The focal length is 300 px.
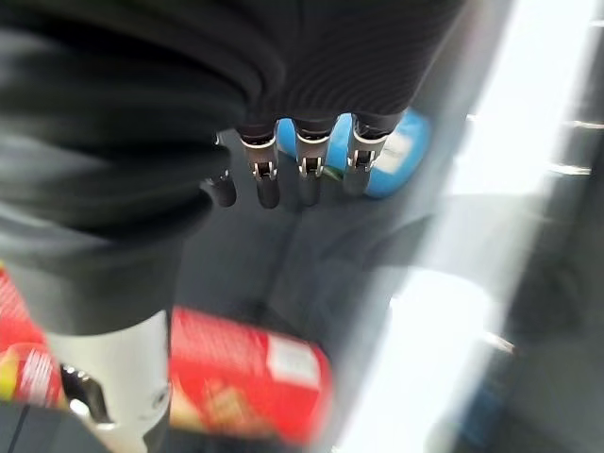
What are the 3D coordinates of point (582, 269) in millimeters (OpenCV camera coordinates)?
(140, 13, 142)

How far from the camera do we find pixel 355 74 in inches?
2.78

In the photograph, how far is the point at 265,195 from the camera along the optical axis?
0.544ft

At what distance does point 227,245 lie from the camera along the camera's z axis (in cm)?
35.9

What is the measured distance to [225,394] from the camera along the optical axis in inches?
6.07

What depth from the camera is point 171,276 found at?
6.1cm

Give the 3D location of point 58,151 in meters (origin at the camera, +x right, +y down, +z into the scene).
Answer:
(-0.033, -0.013, 0.044)

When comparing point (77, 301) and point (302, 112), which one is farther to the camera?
point (302, 112)

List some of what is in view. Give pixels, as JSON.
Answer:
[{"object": "blue tube", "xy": [392, 155]}, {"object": "red tube", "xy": [245, 381]}]

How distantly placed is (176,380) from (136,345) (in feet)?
0.331

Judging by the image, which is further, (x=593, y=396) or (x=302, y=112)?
(x=593, y=396)

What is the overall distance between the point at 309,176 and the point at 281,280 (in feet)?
0.781

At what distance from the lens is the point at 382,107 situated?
0.278ft

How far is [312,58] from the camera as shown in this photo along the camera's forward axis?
0.211ft

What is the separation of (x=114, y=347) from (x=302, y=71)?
0.070 metres

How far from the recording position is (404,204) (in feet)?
0.712

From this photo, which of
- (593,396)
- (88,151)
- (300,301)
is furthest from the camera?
(300,301)
